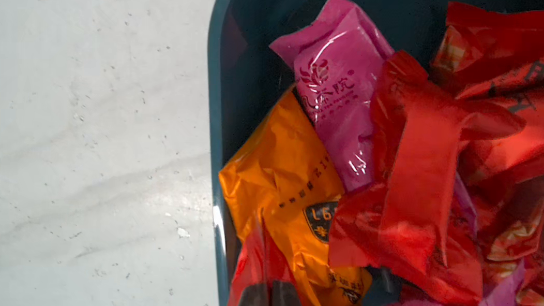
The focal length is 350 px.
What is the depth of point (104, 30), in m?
0.22
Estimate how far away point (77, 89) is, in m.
0.23
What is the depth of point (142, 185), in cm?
23.8
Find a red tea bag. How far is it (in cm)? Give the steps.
Pixel: (501, 54)
Edges: (513, 90), (518, 13)
Span in pixels = √((518 − 513)² + (90 − 13)²) = 77 px
True span ≈ 3.1 cm
Distance = focal length × true span / span in pixels = 350 × 3.1 / 77 = 14.1 cm
